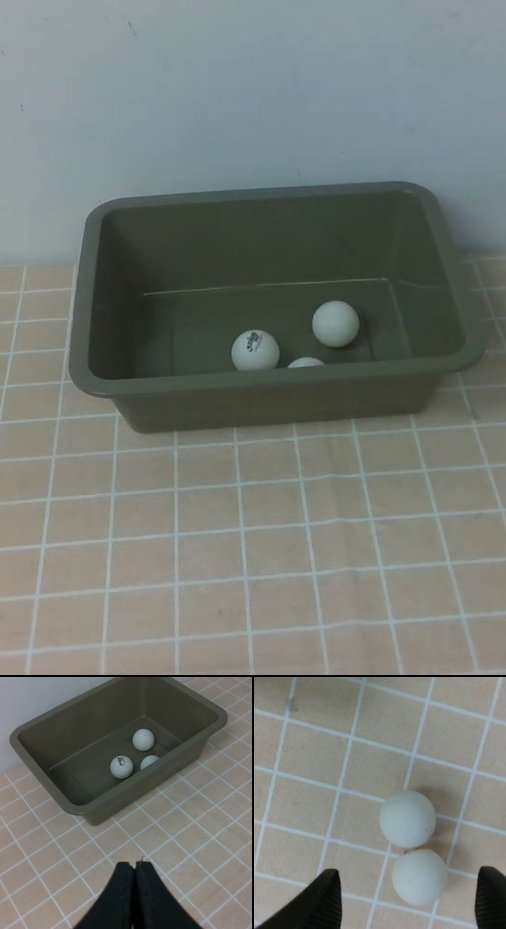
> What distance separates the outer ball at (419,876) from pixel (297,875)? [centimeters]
9.7 cm
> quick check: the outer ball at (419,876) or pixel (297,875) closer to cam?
The outer ball at (419,876)
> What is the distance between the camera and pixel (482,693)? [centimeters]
22.9 cm
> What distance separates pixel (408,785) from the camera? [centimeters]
23.6 cm
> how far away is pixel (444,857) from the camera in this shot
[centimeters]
24.2 cm
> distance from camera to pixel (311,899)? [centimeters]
9.2 cm
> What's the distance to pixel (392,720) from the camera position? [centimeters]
23.1 cm
